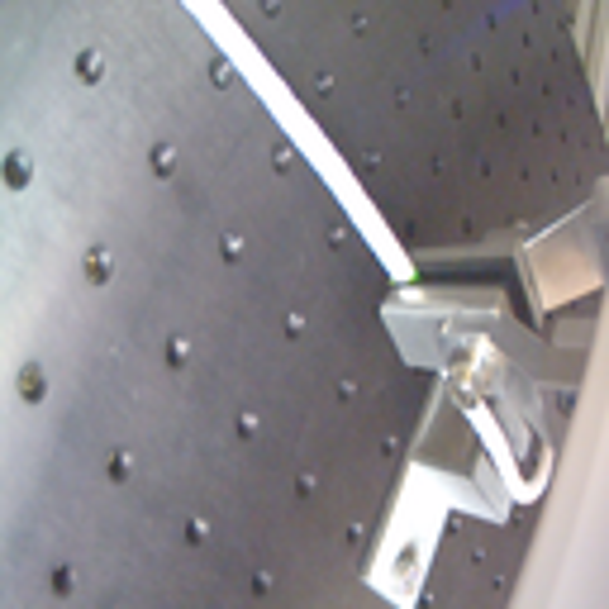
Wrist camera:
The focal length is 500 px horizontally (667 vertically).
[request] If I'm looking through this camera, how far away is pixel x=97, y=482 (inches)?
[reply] around 4.2 inches
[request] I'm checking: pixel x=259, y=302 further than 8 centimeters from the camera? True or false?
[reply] true
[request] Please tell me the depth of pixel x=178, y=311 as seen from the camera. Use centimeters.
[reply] around 11.9 centimeters
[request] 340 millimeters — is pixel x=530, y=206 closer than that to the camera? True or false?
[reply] true
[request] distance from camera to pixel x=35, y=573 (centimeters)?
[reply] around 9.7 centimeters
